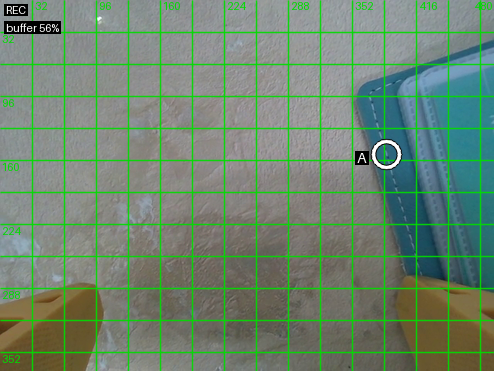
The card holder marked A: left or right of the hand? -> right
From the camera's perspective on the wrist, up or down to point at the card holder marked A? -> up
